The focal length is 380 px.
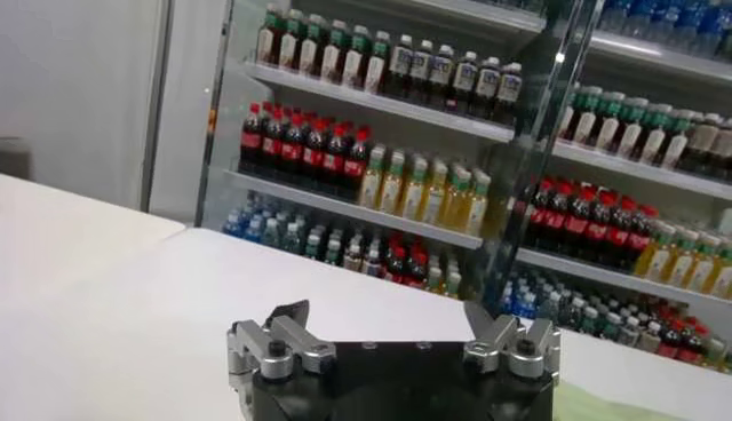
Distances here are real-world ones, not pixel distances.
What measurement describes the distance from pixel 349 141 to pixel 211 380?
104.4 centimetres

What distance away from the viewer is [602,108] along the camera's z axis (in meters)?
1.20

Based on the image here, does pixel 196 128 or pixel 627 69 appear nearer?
pixel 627 69

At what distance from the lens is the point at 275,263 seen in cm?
52.0

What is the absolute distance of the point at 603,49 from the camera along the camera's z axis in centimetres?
116.3

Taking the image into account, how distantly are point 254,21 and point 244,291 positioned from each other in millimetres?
1145

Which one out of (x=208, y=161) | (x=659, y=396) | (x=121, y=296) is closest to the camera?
(x=121, y=296)

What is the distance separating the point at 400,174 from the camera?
49.91 inches

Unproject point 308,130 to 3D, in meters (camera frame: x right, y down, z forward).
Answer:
(-0.194, -0.287, 1.264)

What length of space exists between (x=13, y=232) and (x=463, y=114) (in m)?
1.13

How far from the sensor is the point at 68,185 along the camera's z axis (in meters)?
2.05

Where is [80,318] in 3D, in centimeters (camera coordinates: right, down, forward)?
(-24.9, 8.8, 32.5)

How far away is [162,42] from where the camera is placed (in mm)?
1793

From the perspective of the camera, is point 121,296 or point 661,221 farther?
point 661,221

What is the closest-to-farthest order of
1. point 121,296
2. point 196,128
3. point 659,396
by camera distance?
point 121,296, point 659,396, point 196,128

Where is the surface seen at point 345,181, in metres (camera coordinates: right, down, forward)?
(-0.069, -0.120, 1.281)

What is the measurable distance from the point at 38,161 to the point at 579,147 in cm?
259.7

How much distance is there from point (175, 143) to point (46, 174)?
789mm

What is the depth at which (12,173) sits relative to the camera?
2048 millimetres

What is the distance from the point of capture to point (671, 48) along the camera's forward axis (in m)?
1.18

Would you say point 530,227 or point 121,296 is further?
point 530,227

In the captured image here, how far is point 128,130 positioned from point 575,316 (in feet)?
7.21

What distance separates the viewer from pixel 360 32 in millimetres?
1199
